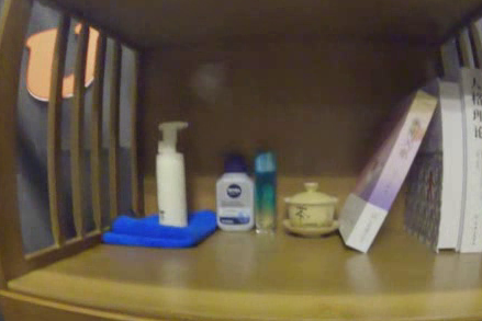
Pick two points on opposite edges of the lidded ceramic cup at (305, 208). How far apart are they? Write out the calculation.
Physical size ≈ 8.1 cm
Endpoints: (283, 208), (338, 210)
Size in pixels = sqrt((338 - 283)^2 + (210 - 208)^2) = 55 px
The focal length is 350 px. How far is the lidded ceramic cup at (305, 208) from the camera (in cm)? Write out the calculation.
Depth = focal length * physical size / size in pixels = 350 * 8.1 / 55 = 51.5 cm
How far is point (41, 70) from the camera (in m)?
0.909
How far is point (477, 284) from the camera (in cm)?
27.9
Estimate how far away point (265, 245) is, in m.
0.471
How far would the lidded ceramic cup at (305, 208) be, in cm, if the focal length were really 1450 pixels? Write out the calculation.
Depth = focal length * physical size / size in pixels = 1450 * 8.1 / 55 = 213.5 cm
